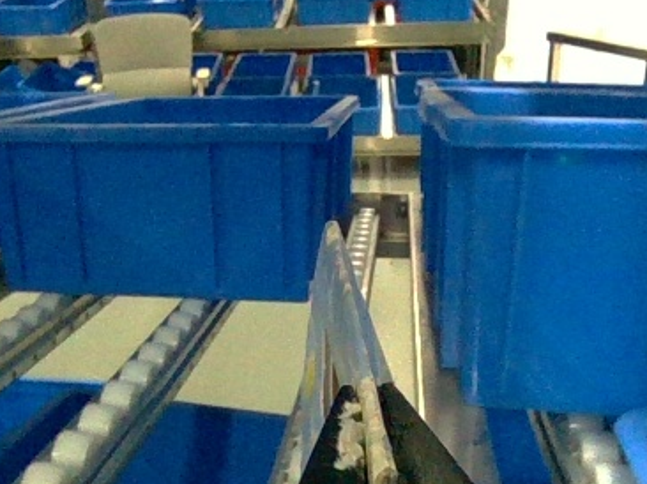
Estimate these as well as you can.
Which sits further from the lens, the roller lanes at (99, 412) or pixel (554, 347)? The roller lanes at (99, 412).
